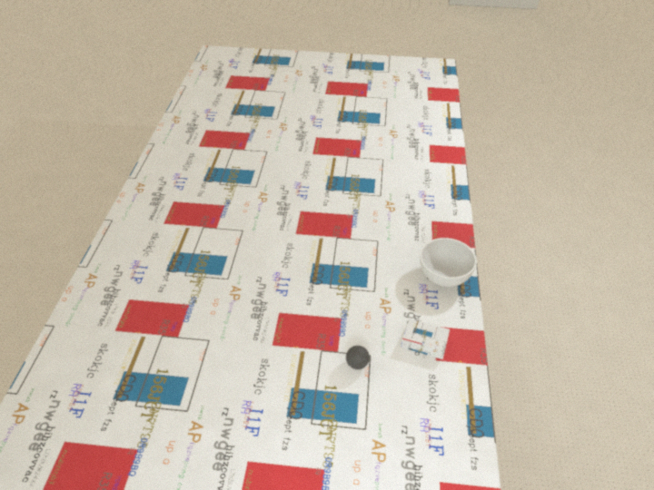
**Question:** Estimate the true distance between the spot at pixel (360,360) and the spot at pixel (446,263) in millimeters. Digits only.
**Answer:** 321

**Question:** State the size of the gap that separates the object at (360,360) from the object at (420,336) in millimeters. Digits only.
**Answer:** 68

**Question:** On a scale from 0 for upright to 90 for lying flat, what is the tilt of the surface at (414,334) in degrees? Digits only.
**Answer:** 70

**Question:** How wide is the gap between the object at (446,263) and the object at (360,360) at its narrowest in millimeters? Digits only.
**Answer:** 207

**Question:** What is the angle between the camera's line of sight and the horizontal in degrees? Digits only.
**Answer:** 45

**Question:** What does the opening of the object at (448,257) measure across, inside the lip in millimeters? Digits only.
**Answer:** 105

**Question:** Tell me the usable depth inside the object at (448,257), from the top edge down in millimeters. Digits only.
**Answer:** 53

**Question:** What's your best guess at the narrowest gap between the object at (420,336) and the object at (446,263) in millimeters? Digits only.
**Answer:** 84

